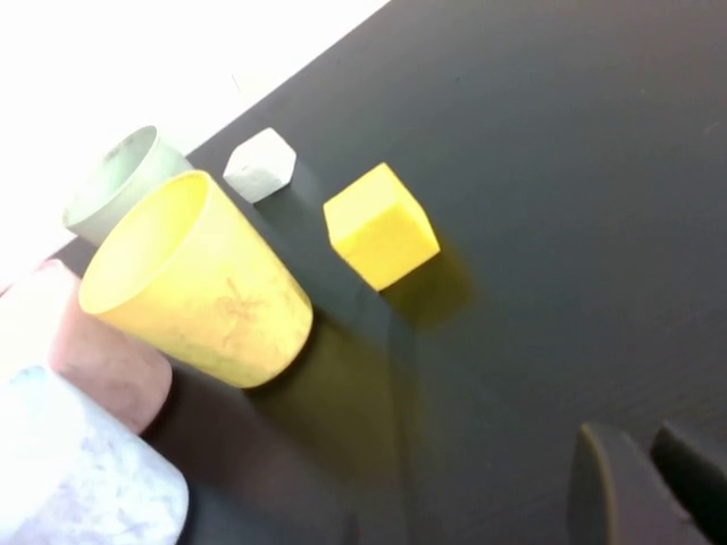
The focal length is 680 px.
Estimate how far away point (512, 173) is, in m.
0.315
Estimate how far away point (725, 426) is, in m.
0.191
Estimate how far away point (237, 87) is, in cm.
58.7
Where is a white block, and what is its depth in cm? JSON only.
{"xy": [261, 164], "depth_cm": 44.7}
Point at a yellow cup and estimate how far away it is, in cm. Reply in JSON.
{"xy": [185, 277], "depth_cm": 27.4}
